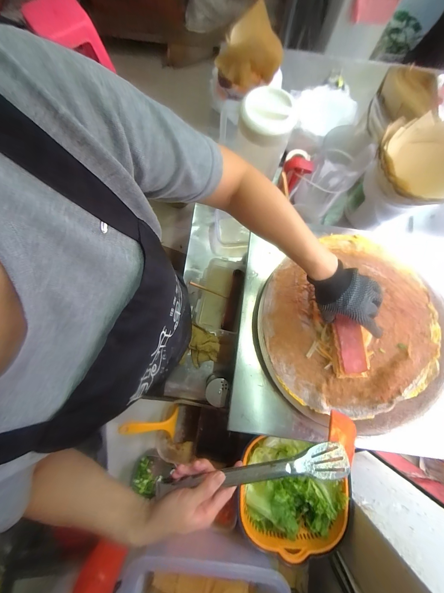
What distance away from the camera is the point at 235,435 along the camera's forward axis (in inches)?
24.94

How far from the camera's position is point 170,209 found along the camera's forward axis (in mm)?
1592

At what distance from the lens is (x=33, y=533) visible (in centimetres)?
63.6

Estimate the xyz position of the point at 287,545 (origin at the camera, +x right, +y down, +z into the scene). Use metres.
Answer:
(0.146, 0.552, 0.537)

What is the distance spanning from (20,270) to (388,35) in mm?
1847

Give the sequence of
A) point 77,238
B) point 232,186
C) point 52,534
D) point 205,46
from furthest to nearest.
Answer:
1. point 205,46
2. point 52,534
3. point 232,186
4. point 77,238

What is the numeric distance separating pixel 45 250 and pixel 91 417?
0.596ft

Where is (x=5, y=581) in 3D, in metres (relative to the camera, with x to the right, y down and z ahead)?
(-0.511, 0.672, 0.572)

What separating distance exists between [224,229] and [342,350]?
493 mm

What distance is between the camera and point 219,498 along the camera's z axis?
1.138 ft

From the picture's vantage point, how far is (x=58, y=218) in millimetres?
183

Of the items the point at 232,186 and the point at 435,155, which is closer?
the point at 232,186

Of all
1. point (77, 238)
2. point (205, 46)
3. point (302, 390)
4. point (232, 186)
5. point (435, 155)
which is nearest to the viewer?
point (77, 238)

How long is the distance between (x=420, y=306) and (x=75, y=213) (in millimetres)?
609

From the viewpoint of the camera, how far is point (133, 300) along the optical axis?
0.820 feet

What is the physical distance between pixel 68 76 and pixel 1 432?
0.269 m

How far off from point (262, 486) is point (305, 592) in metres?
0.259

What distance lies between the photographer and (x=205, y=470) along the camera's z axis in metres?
0.365

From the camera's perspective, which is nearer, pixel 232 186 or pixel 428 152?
pixel 232 186

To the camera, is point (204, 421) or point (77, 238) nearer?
point (77, 238)

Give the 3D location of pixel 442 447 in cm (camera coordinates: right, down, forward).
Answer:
(43.1, 29.5, 47.2)

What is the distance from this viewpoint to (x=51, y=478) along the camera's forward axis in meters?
0.340

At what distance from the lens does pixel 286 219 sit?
13.76 inches
